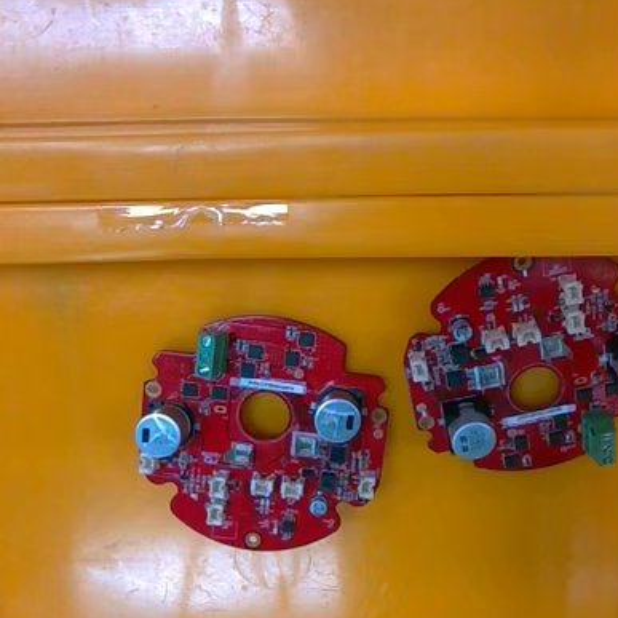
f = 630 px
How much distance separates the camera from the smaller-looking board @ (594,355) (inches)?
8.8 inches.
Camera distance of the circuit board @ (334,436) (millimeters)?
219 millimeters.
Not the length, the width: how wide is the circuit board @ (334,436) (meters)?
0.087 meters.
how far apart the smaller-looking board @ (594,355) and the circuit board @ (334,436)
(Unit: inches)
3.8 inches.
